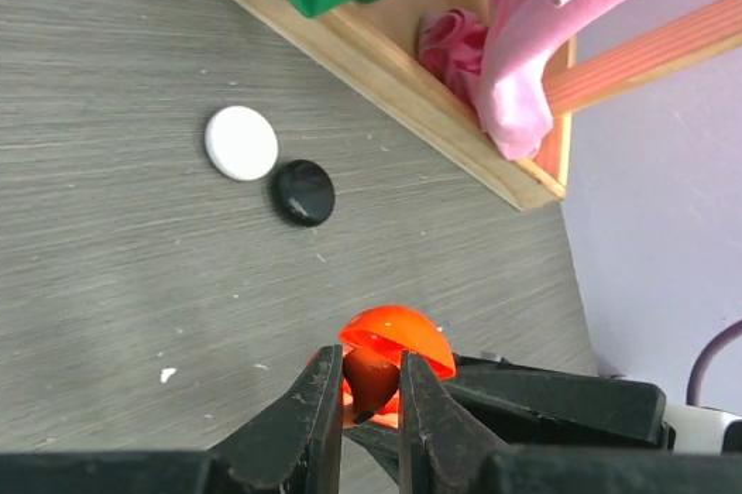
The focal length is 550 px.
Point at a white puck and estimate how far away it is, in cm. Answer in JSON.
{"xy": [240, 139], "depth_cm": 36.2}
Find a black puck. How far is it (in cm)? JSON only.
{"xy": [303, 185], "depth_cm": 39.1}
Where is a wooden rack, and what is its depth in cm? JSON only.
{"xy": [363, 43], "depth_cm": 40.8}
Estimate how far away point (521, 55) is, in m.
0.358
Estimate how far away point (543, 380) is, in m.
0.220
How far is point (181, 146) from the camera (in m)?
0.353
